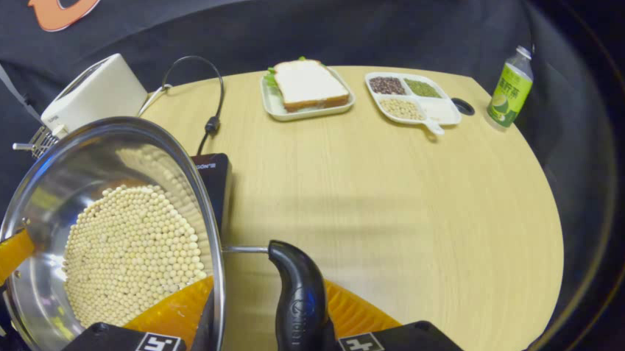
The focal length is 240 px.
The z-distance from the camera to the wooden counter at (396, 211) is 0.278 m.
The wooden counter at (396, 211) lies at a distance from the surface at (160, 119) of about 0.466 m.
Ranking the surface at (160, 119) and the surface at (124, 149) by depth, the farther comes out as the surface at (160, 119).
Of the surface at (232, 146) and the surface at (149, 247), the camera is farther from the surface at (232, 146).
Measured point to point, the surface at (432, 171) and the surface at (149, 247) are 0.356 m apart.
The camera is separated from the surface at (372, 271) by 0.233 m.
